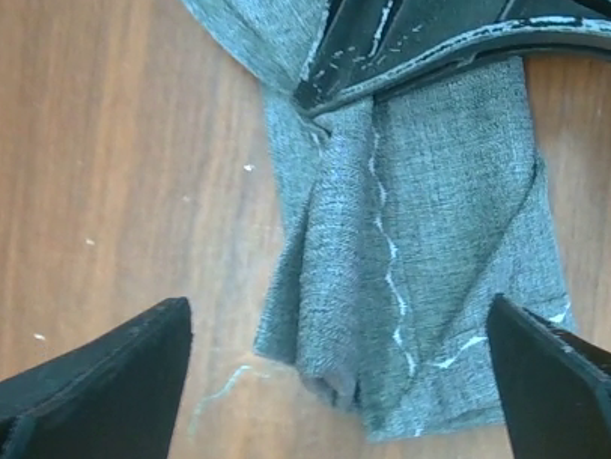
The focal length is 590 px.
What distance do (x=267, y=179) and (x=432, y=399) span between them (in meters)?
0.11

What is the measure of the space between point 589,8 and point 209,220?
0.537 feet

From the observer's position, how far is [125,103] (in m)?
0.27

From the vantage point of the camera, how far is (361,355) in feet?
0.73

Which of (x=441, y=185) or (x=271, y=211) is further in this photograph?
(x=271, y=211)

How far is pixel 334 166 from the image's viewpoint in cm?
20.2

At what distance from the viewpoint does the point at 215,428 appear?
10.00 inches

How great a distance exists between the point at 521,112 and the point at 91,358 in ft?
0.58

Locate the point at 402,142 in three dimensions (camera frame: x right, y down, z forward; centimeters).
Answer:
(3.9, -3.5, 23.3)

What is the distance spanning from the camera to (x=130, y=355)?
108mm

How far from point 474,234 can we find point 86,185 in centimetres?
16.8

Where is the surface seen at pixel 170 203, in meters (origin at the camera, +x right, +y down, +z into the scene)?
(-0.058, -0.011, 0.260)

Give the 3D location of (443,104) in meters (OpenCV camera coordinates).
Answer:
(0.054, -0.049, 0.229)

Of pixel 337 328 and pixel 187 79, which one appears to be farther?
pixel 187 79

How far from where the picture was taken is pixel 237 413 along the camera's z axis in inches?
9.94

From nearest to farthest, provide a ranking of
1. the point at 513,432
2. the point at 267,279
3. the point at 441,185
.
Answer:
the point at 513,432, the point at 441,185, the point at 267,279

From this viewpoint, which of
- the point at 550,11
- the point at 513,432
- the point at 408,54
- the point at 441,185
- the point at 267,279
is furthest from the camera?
the point at 267,279

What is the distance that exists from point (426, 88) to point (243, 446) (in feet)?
0.54

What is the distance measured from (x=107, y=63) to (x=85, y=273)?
0.304 ft

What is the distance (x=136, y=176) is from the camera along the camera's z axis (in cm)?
26.3

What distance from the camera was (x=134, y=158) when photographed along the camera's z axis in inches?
10.37

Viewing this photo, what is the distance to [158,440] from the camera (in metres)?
0.12

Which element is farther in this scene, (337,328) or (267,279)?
(267,279)
